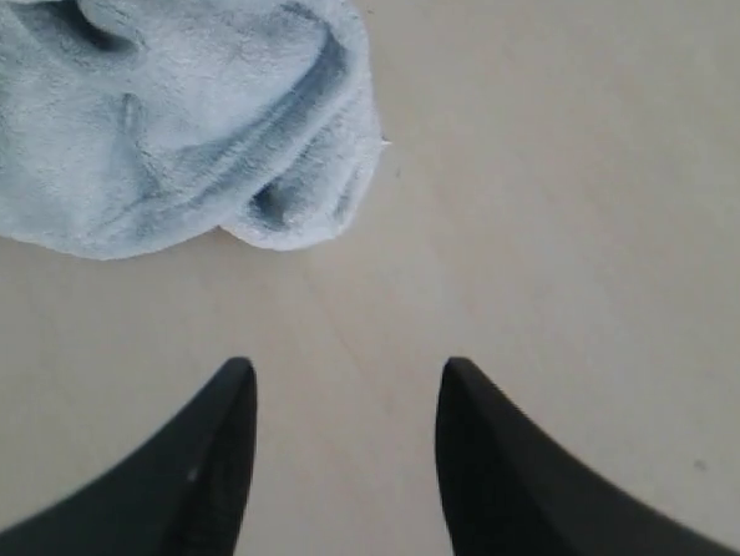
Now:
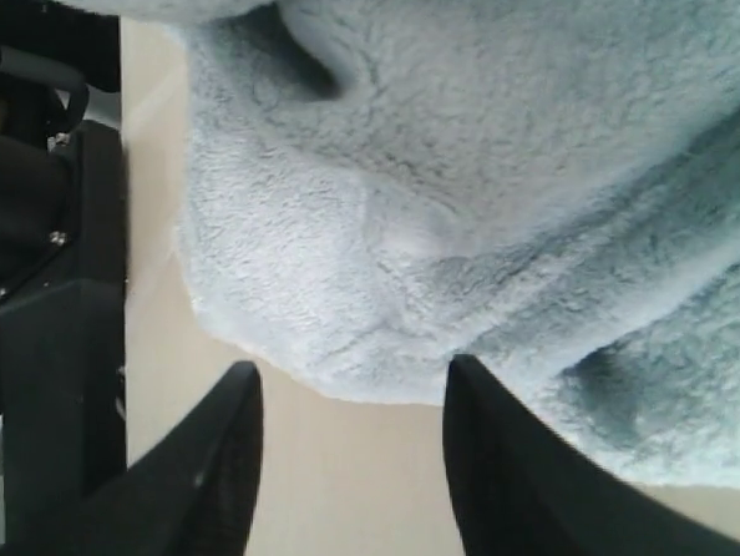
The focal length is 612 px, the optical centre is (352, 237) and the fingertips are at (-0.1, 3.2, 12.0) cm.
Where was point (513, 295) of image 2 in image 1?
[222, 164]
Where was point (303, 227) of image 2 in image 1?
[83, 135]
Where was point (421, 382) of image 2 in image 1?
[174, 222]
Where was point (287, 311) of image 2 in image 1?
[73, 193]
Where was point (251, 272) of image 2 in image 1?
[45, 168]
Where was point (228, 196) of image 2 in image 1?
[28, 111]
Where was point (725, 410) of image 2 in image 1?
[315, 201]
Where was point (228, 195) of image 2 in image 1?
[28, 110]
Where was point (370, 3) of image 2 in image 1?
[135, 5]
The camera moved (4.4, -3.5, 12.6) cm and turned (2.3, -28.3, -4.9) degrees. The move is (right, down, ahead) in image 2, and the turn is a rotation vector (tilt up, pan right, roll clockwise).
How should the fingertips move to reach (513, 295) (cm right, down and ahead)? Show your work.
In image 1: (222, 164)
Lens distortion: small
With the camera's turn undone = (222, 164) rotated by (-2.3, 28.3, 4.9) degrees = (537, 190)
Disparity in y = 190 - 295 = -105 px
Pixels from centre = 190 - 237 = -47 px
Depth = (focal length * move down - pixels from centre * move ahead) / disparity = (612 * (-3.5) - (-47) * 12.6) / (-105) = (-2142 - (-592.2)) / (-105) = -1549.8 / (-105) = 14.8 cm
Right of the camera = (x - centre x) * depth / focal length = (513 - 352) * 14.8 / 612 = 3.9 cm
Down from the camera = (y - centre y) * depth / focal length = (295 - 237) * 14.8 / 612 = 1.4 cm
From the fingertips = (right, down, depth) - fingertips = (3.9, 1.4, 14.8) - (-0.1, 3.2, 12.0) = (4.0, -1.8, 2.8) cm
Would closing now pinch that exact spot? no
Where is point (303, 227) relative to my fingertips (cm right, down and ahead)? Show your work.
In image 1: (83, 135)
Lens distortion: small
With the camera's turn undone = (83, 135) rotated by (-2.3, 28.3, 4.9) degrees = (409, 159)
Disparity in x = 409 - 303 = 106 px
Pixels from centre = 409 - 352 = 57 px
Depth = (focal length * move right - pixels from centre * move ahead) / disparity = (612 * 4.4 - 57 * 12.6) / 106 = (2692.8 - 718.2) / 106 = 1974.6 / 106 = 18.6 cm
Right of the camera = (x - centre x) * depth / focal length = (303 - 352) * 18.6 / 612 = -1.5 cm
Down from the camera = (y - centre y) * depth / focal length = (227 - 237) * 18.6 / 612 = -0.3 cm
From the fingertips = (right, down, depth) - fingertips = (-1.5, -0.3, 18.6) - (-0.1, 3.2, 12.0) = (-1.4, -3.5, 6.6) cm
Would closing now pinch that exact spot? no
